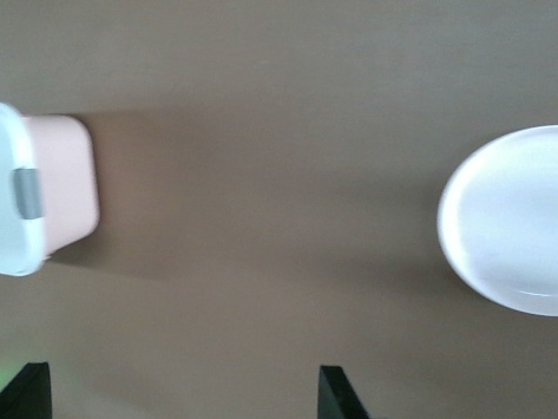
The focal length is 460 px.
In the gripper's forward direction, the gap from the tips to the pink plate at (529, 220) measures 29cm.
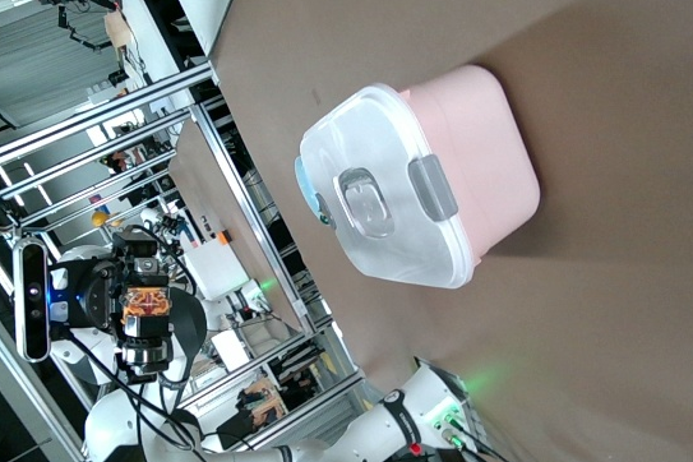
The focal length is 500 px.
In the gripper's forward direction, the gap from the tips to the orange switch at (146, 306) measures 31cm.
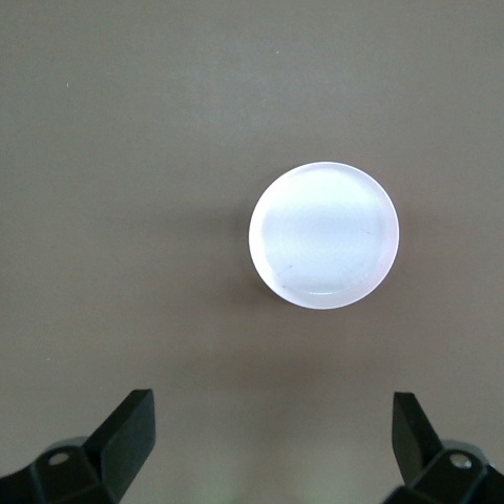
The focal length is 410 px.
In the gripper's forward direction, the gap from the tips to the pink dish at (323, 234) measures 36cm.
